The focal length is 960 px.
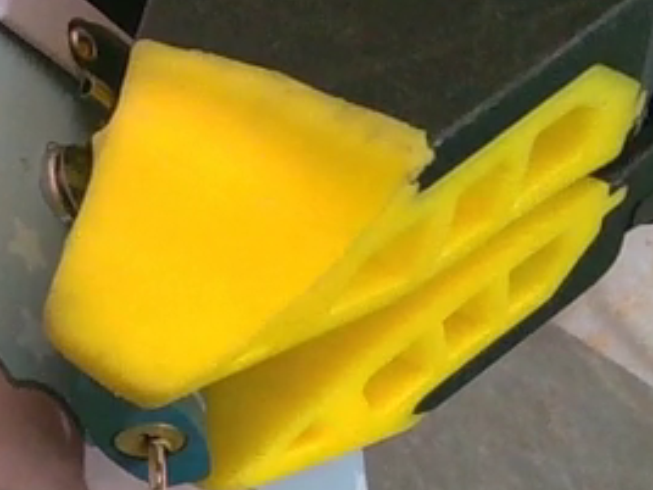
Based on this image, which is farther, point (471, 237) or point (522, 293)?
point (522, 293)

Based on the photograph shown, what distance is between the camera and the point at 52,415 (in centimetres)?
10.6

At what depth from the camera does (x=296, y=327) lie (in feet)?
0.32

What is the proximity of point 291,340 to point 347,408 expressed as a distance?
2.0cm

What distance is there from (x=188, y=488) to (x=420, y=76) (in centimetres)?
6.4

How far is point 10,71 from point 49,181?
0.047 feet

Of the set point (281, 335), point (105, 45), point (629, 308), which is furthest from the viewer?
point (629, 308)

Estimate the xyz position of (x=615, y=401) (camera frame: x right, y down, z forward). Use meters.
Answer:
(0.168, 0.093, 0.611)

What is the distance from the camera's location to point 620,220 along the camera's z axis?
0.448 ft

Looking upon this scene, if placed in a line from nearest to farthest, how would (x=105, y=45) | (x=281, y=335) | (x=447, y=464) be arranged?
(x=281, y=335)
(x=105, y=45)
(x=447, y=464)

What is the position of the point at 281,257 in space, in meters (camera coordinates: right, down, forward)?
(-0.004, 0.001, 0.091)

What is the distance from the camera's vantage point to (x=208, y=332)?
0.09m

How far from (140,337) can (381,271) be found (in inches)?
1.05

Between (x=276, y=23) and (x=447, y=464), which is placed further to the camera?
(x=447, y=464)

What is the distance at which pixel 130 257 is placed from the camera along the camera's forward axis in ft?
0.30

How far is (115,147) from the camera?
0.09m

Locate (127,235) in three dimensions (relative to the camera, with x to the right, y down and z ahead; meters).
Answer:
(-0.019, -0.001, 0.092)

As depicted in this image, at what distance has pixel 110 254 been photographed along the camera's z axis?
0.299 ft

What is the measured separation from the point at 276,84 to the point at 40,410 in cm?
4.5

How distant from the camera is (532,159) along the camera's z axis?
11.4cm

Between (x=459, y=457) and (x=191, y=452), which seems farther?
(x=459, y=457)

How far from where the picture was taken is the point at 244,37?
102 mm
